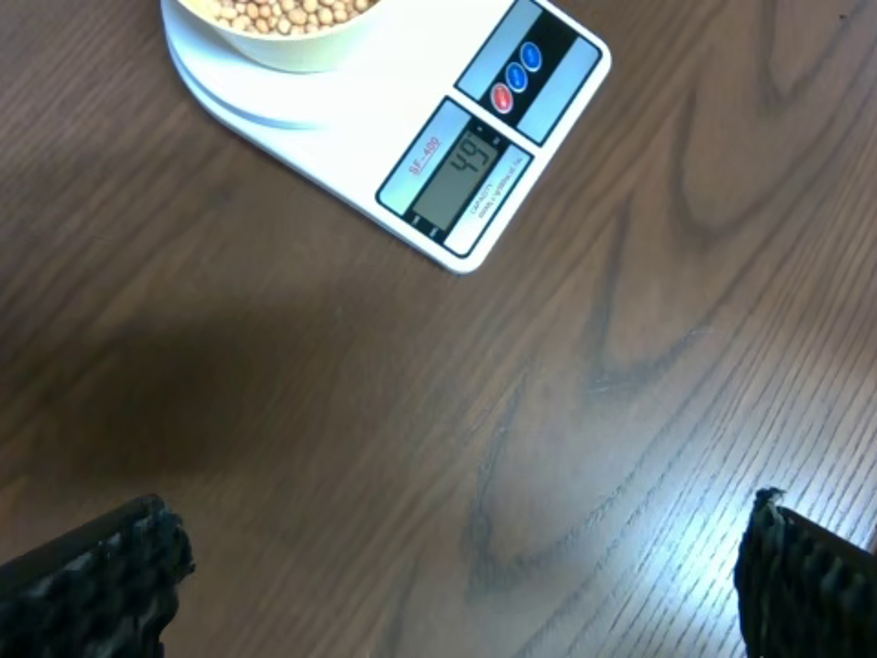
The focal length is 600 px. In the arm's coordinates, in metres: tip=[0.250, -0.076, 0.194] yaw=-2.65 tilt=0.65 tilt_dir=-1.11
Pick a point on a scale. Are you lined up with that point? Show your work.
Scale: at (357, 137)
Going straight down, the gripper lands at: (454, 478)
Offset right in the picture ≈ -0.052 m
Offset up in the picture ≈ 0.166 m
Picture right, in the arm's axes = (cos(yaw), sin(yaw)) = (cos(-2.65), sin(-2.65)) = (-0.882, -0.472)
Picture up, in the arm's axes = (-sin(yaw), cos(yaw)) = (0.472, -0.882)
Move = offset right × picture right + offset up × picture up = -0.052 × (-0.882, -0.472) + 0.166 × (0.472, -0.882) = (0.124, -0.122) m
Goal = tip + move = (0.250, -0.076) + (0.124, -0.122) = (0.374, -0.198) m
Length of the move = √(0.124² + (-0.122)²) = 0.174 m
Lined up (within 0.02 m)? 0.174 ≥ 0.02, so no
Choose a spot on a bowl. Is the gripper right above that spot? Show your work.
Bowl: at (271, 31)
Going straight down, the gripper lands at: (454, 478)
Offset right in the picture ≈ -0.082 m
Offset up in the picture ≈ 0.189 m
Picture right, in the arm's axes = (cos(yaw), sin(yaw)) = (cos(-2.65), sin(-2.65)) = (-0.882, -0.472)
Picture up, in the arm's axes = (-sin(yaw), cos(yaw)) = (0.472, -0.882)
Move = offset right × picture right + offset up × picture up = -0.082 × (-0.882, -0.472) + 0.189 × (0.472, -0.882) = (0.162, -0.128) m
Goal = tip + move = (0.250, -0.076) + (0.162, -0.128) = (0.412, -0.204) m
Length of the move = √(0.162² + (-0.128)²) = 0.206 m
Lined up (within 0.02 m)? 0.206 ≥ 0.02, so no
